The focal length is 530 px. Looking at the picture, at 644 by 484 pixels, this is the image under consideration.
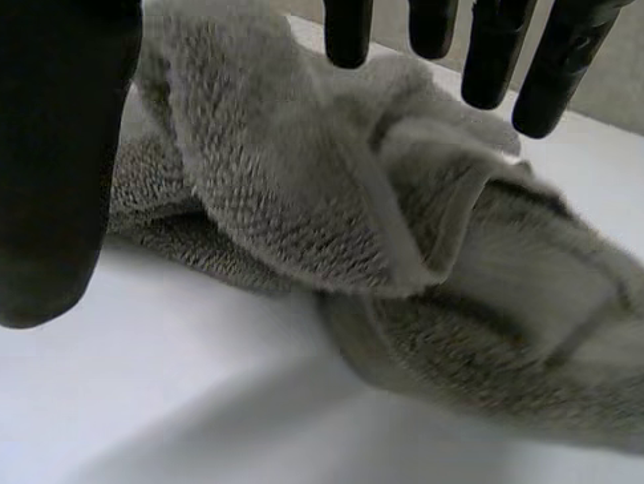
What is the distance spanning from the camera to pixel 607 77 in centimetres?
58.5

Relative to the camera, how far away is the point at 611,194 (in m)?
0.470

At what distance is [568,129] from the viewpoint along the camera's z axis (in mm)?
570

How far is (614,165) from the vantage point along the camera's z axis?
20.29 inches

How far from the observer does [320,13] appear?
0.812 metres

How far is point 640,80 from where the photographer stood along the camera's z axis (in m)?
0.565

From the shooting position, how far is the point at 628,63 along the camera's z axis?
1.864ft

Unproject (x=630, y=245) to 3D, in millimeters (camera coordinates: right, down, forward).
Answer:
(243, 3, 407)

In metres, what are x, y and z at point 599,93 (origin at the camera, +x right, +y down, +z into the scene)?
(0.320, -0.171, 0.595)

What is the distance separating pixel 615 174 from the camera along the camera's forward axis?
0.498 meters

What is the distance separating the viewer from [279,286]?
0.319 m
